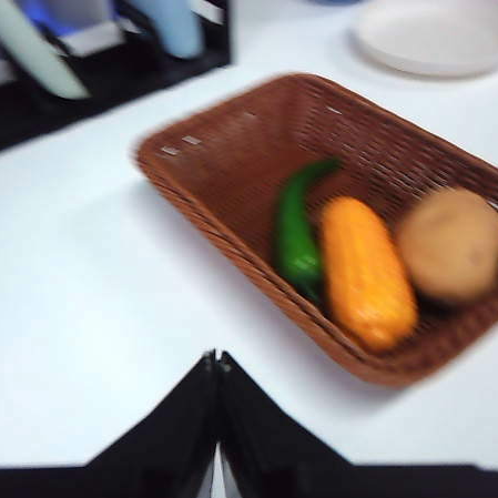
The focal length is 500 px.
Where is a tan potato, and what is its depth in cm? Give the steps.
Location: (453, 245)
Edge pixels: (429, 193), (480, 295)
Apparent size = √((480 - 429)² + (295 - 193)²) = 114 px
Actual size ≈ 7.2 cm
Depth = focal length · actual size / apparent size = 500 · 7.2 / 114 = 31.6 cm
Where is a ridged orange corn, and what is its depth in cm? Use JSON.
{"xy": [364, 272], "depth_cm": 30.6}
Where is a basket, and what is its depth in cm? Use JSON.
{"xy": [220, 166], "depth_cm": 45.2}
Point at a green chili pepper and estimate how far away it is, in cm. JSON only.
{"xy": [296, 227], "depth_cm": 36.0}
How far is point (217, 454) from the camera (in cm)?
12.6
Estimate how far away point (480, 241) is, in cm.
29.1
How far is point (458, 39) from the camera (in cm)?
62.1
